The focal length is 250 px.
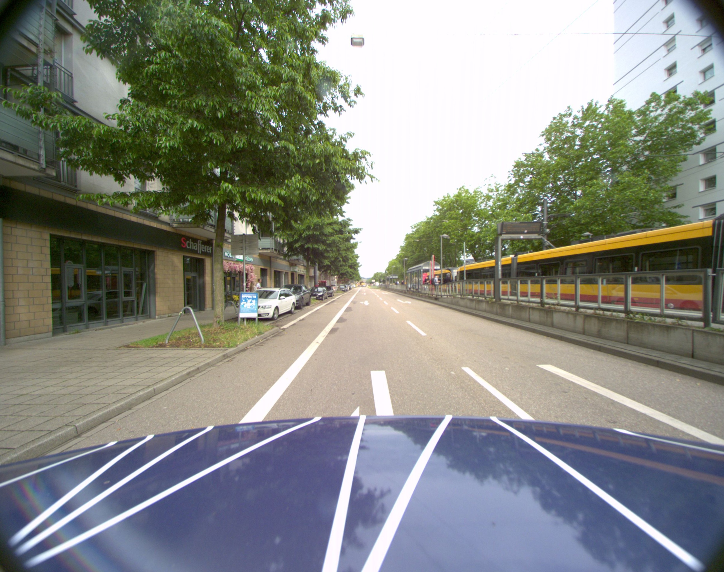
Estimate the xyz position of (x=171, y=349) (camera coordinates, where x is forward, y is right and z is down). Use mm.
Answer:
(6487, -4889, 1548)

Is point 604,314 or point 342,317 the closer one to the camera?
point 604,314

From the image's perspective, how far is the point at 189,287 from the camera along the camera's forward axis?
15.1m

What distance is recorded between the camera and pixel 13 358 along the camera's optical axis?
573cm

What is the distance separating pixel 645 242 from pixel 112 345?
18610mm

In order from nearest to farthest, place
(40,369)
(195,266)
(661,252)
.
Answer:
(40,369), (661,252), (195,266)

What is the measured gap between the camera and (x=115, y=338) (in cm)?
787

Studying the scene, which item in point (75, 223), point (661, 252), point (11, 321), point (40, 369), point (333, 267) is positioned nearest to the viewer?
point (40, 369)

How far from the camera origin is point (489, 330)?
8537 millimetres

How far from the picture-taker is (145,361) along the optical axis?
554 centimetres

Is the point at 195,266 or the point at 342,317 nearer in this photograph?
the point at 342,317

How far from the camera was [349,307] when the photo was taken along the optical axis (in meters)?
18.3

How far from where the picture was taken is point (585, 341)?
19.7 ft

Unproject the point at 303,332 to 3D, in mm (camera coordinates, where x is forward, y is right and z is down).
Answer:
(9371, -2195, 1608)

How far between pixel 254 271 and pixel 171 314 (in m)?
9.32

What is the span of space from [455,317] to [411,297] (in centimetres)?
1486

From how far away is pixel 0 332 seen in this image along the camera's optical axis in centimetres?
620

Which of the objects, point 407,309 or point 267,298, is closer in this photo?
point 267,298

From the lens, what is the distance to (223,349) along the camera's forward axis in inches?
259

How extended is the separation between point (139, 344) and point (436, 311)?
12665mm

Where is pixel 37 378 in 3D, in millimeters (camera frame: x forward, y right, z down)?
(4538, -5823, 1606)

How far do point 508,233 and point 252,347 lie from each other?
10.1m

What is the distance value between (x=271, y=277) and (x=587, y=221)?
31.9m
